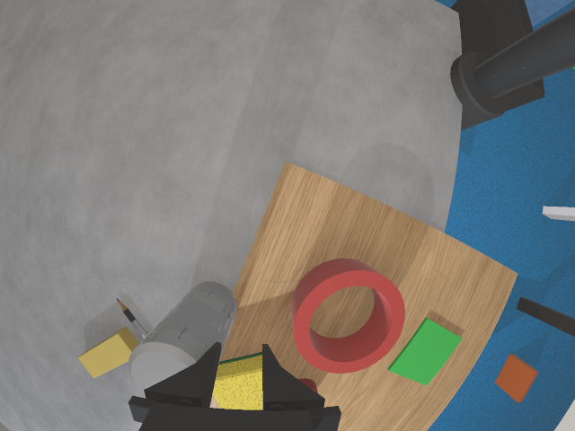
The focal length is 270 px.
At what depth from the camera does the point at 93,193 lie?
0.808 ft

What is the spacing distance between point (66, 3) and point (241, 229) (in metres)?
0.471

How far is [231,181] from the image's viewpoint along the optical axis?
25.4 centimetres

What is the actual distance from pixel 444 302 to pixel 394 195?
0.473 ft

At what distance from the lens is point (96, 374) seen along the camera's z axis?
0.236m

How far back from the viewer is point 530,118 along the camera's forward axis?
3.807ft

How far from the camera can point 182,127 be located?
0.248 meters

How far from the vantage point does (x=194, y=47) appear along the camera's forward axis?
24.3 centimetres

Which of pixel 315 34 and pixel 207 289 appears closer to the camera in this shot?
pixel 207 289

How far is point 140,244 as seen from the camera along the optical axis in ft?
0.828

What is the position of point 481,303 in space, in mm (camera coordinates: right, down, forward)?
(255, 112, 274)

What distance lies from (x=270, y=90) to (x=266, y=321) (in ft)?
0.774

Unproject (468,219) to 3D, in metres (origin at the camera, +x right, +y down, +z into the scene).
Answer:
(0.932, 0.020, 1.162)

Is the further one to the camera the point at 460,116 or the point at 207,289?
the point at 460,116

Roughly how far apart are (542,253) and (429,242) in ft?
6.040

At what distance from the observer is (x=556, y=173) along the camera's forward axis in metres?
1.192

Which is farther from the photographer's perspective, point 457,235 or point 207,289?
point 457,235
